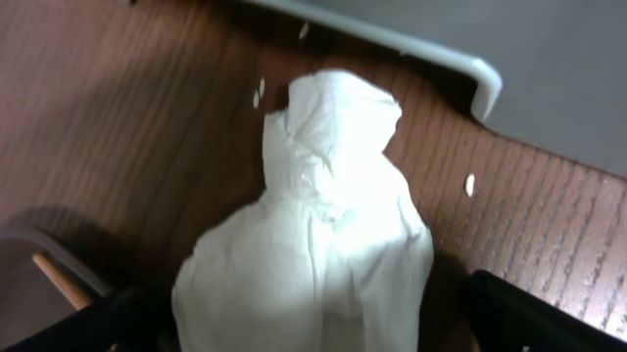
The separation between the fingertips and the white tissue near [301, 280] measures 0.014 m.
